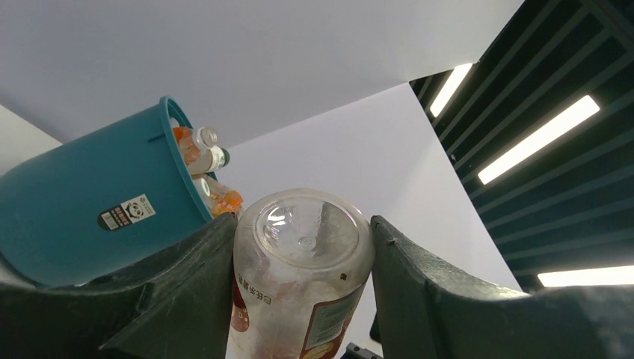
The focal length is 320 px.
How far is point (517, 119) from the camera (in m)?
2.400
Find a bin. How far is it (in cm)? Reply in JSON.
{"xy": [102, 203], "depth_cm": 41.0}
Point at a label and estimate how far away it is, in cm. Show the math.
Position in the image: (135, 209)
Edges: (98, 225), (150, 203)
Apparent size = sqrt((150 - 98)^2 + (225 - 203)^2) = 56 px
Real size ≈ 7.2 cm
Depth = focal length * real size / apparent size = 320 * 7.2 / 56 = 41.1 cm
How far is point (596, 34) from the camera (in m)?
1.738
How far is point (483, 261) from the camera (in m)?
0.873
